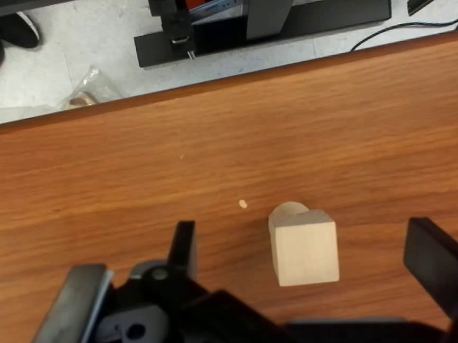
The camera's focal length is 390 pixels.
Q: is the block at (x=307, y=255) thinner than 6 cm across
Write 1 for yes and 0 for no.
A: 1
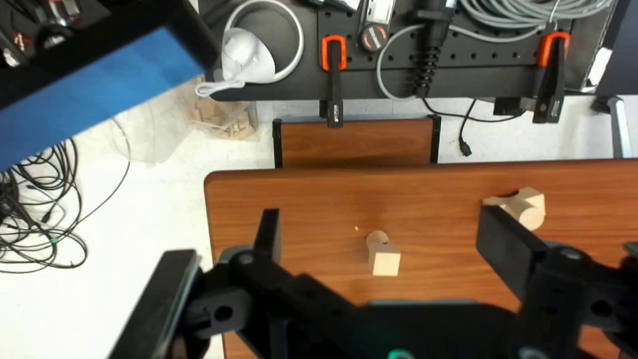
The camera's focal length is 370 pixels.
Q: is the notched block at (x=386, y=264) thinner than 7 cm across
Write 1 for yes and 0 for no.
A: 1
